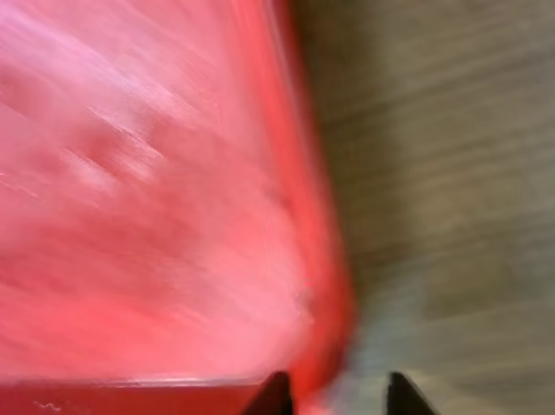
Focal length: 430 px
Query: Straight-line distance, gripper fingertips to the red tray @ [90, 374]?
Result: roughly 96 millimetres
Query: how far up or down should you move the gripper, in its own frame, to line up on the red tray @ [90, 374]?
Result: down 31 millimetres
